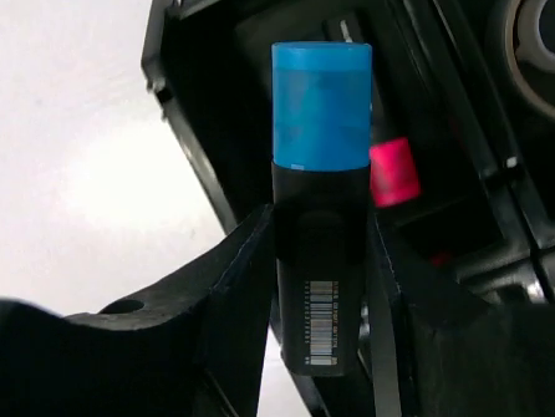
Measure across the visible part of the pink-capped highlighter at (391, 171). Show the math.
True size ≈ 3.3 cm
Endpoints: (384, 142), (399, 203)
Size in pixels = √((399 - 384)² + (203 - 142)²) = 63 px
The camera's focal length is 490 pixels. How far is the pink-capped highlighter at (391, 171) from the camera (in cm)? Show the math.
Distance from the camera = focal length × true size / size in pixels = 490 × 3.3 / 63 = 25.7 cm
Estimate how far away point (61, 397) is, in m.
0.042
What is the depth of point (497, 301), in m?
0.207
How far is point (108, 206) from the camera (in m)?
0.302
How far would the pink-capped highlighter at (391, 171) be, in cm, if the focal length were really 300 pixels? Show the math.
Distance from the camera = focal length × true size / size in pixels = 300 × 3.3 / 63 = 15.7 cm
